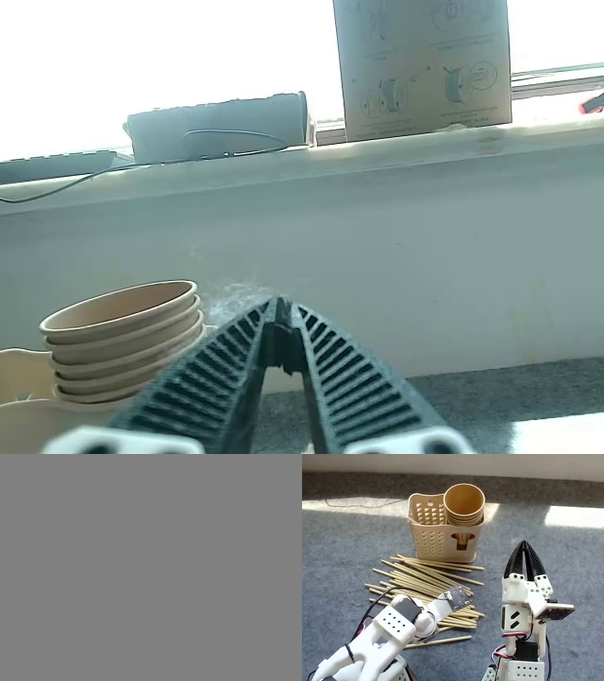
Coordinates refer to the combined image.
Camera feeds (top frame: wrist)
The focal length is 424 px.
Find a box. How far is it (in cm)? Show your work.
Position in the image: (422, 66)
Endpoints: (341, 71), (510, 59)
Size in the image = √((510 - 341)² + (71 - 59)²) = 169 px
Physical size ≈ 18.0 cm
Distance from the camera = focal length · physical size / size in the image = 424 · 18.0 / 169 = 45.2 cm
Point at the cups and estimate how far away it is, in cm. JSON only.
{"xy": [127, 331], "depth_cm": 18.6}
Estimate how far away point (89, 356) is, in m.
0.184
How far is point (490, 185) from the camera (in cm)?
46.3
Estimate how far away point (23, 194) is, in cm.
45.2
